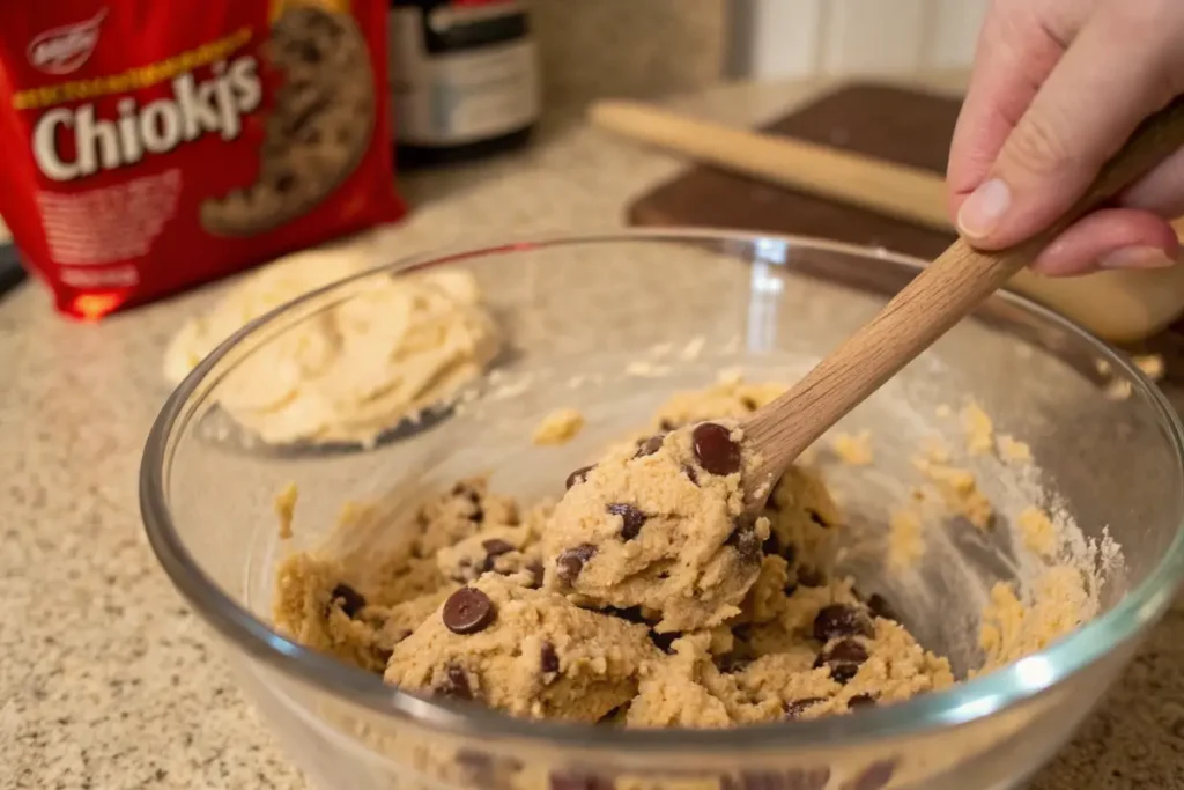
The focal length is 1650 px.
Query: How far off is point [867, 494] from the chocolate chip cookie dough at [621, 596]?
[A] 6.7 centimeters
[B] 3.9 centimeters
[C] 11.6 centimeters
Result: [C]
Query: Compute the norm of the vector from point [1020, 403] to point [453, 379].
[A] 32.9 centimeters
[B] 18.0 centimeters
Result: [B]
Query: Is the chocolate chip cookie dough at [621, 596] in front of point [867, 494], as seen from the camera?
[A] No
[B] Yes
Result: [B]
